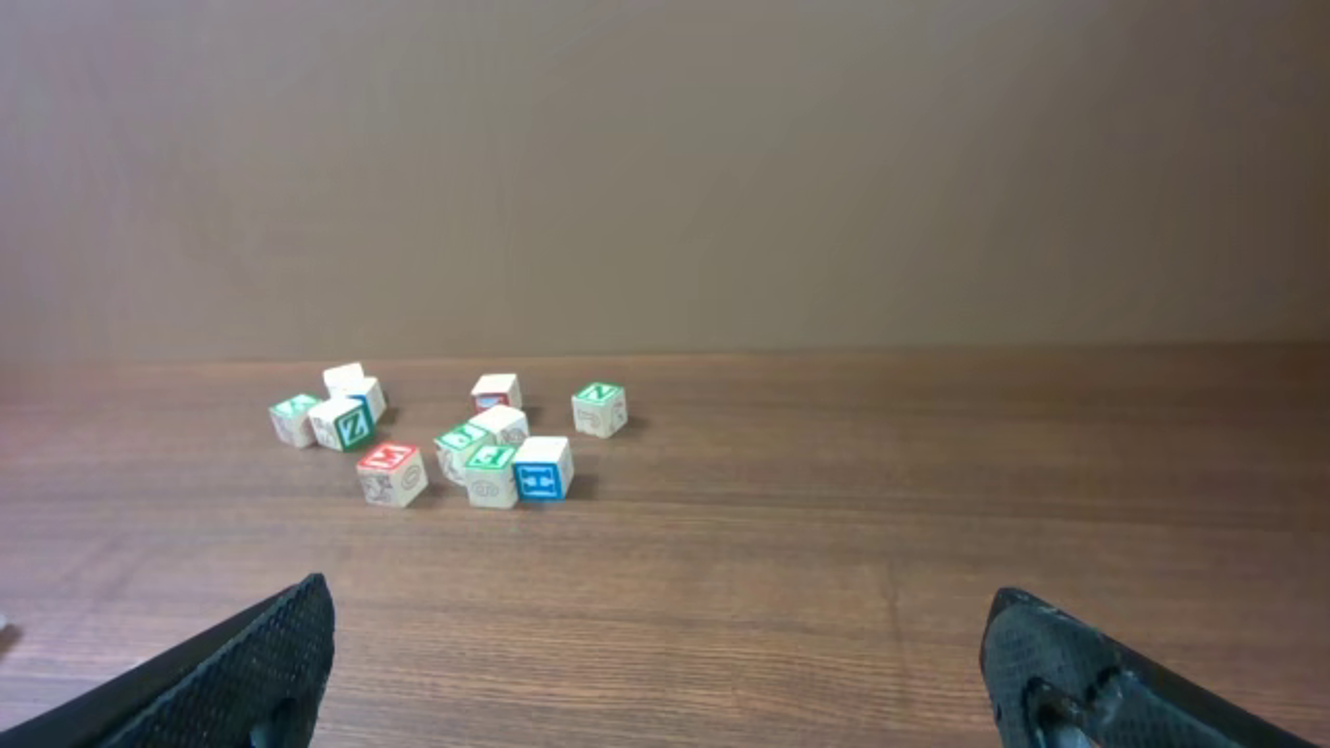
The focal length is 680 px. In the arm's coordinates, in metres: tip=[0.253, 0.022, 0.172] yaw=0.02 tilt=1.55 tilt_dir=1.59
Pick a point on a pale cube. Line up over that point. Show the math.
Pale cube: at (468, 437)
Going straight down, the gripper lands: below the image
Error right in the image ~ -0.143 m
Error up in the image ~ 0.327 m
Image right, in the arm's axes = (cos(yaw), sin(yaw)) = (cos(0.02), sin(0.02)) = (1.000, 0.020)
Image up, in the arm's axes = (-sin(yaw), cos(yaw)) = (-0.020, 1.000)
Move = error right * image right + error up * image up = -0.143 * (1.000, 0.020) + 0.327 * (-0.020, 1.000) = (-0.150, 0.324) m
Goal = tip + move = (0.253, 0.022) + (-0.150, 0.324) = (0.103, 0.346) m
Distance to move = sqrt((-0.150)**2 + 0.324**2) = 0.357 m
Lined up before the move (within 0.02 m)? 0.357 >= 0.02, so no
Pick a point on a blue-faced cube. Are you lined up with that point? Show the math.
Blue-faced cube: at (543, 464)
Going straight down, the gripper lands: below the image
Error right in the image ~ -0.086 m
Error up in the image ~ 0.291 m
Image right, in the arm's axes = (cos(yaw), sin(yaw)) = (cos(0.02), sin(0.02)) = (1.000, 0.020)
Image up, in the arm's axes = (-sin(yaw), cos(yaw)) = (-0.020, 1.000)
Move = error right * image right + error up * image up = -0.086 * (1.000, 0.020) + 0.291 * (-0.020, 1.000) = (-0.092, 0.289) m
Goal = tip + move = (0.253, 0.022) + (-0.092, 0.289) = (0.161, 0.311) m
Distance to move = sqrt((-0.092)**2 + 0.289**2) = 0.303 m
Lined up (within 0.02 m)? 0.303 >= 0.02, so no
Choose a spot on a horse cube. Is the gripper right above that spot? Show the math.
Horse cube: at (603, 397)
Going straight down, the gripper lands: below the image
Error right in the image ~ -0.055 m
Error up in the image ~ 0.375 m
Image right, in the arm's axes = (cos(yaw), sin(yaw)) = (cos(0.02), sin(0.02)) = (1.000, 0.020)
Image up, in the arm's axes = (-sin(yaw), cos(yaw)) = (-0.020, 1.000)
Move = error right * image right + error up * image up = -0.055 * (1.000, 0.020) + 0.375 * (-0.020, 1.000) = (-0.062, 0.374) m
Goal = tip + move = (0.253, 0.022) + (-0.062, 0.374) = (0.191, 0.396) m
Distance to move = sqrt((-0.062)**2 + 0.374**2) = 0.379 m
Lined up (within 0.02 m)? 0.379 >= 0.02, so no
